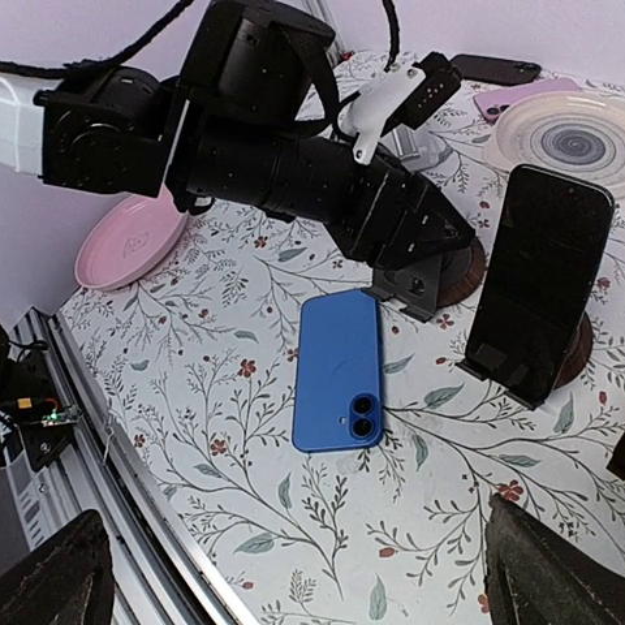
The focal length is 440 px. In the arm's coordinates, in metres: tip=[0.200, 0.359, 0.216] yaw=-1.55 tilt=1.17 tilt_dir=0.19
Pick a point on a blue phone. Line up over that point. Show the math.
Blue phone: pixel (337, 409)
Where the gripper would land: (421, 580)
Error right in the picture ~ -0.046 m
Error up in the picture ~ 0.135 m
Picture right, in the arm's axes = (cos(yaw), sin(yaw)) = (cos(-1.55), sin(-1.55)) = (0.021, -1.000)
Picture up, in the arm's axes = (-sin(yaw), cos(yaw)) = (1.000, 0.021)
Move = error right * picture right + error up * picture up = -0.046 * (0.021, -1.000) + 0.135 * (1.000, 0.021) = (0.134, 0.049) m
Goal = tip + move = (0.200, 0.359) + (0.134, 0.049) = (0.334, 0.408) m
Length of the move = sqrt(0.134**2 + 0.049**2) = 0.143 m
Lined up before the move (within 0.02 m)? 0.143 >= 0.02, so no
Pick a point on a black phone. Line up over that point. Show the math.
Black phone: pixel (557, 215)
Where the gripper would land: (421, 580)
Error right in the picture ~ 0.132 m
Error up in the picture ~ 0.166 m
Picture right, in the arm's axes = (cos(yaw), sin(yaw)) = (cos(-1.55), sin(-1.55)) = (0.021, -1.000)
Picture up, in the arm's axes = (-sin(yaw), cos(yaw)) = (1.000, 0.021)
Move = error right * picture right + error up * picture up = 0.132 * (0.021, -1.000) + 0.166 * (1.000, 0.021) = (0.169, -0.129) m
Goal = tip + move = (0.200, 0.359) + (0.169, -0.129) = (0.369, 0.230) m
Length of the move = sqrt(0.169**2 + (-0.129)**2) = 0.213 m
Lined up before the move (within 0.02 m)? 0.213 >= 0.02, so no
